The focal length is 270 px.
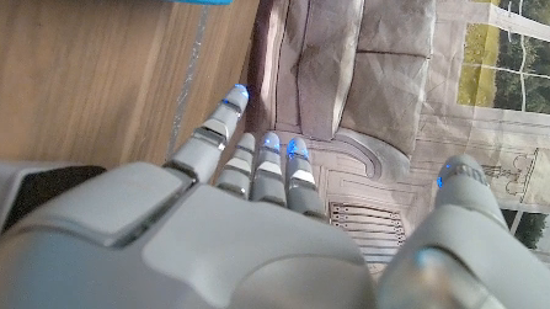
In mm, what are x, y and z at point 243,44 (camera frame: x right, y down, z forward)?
(-58, -189, 504)

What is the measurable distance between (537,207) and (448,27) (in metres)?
0.388

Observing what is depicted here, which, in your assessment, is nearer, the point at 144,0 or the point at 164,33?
the point at 144,0

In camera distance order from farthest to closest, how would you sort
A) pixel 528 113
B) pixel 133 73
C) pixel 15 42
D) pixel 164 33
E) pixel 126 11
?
pixel 528 113, pixel 164 33, pixel 133 73, pixel 126 11, pixel 15 42

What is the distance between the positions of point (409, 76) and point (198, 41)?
0.428 meters

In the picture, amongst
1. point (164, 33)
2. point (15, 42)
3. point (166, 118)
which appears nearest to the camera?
point (15, 42)

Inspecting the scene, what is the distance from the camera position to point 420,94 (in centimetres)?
53.0

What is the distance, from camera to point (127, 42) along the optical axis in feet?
0.600

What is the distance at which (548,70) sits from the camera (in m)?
0.499

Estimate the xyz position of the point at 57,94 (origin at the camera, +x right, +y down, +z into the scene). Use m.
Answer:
(-0.106, -0.028, 0.143)

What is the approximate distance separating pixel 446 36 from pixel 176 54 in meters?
0.518

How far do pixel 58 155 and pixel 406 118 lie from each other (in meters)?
0.556

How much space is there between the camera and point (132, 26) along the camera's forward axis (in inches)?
7.19

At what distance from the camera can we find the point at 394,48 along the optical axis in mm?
529

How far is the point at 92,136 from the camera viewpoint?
0.177 metres

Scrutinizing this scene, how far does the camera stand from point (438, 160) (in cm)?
54.7

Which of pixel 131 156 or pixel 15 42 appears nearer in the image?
pixel 15 42

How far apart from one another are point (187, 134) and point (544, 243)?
0.737 m

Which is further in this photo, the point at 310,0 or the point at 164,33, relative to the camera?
the point at 310,0

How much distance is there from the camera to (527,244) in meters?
0.552

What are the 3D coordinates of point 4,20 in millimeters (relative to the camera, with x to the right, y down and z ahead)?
(-101, -47, 110)

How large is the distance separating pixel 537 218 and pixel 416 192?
0.248 metres

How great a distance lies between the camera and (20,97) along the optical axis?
0.126 meters
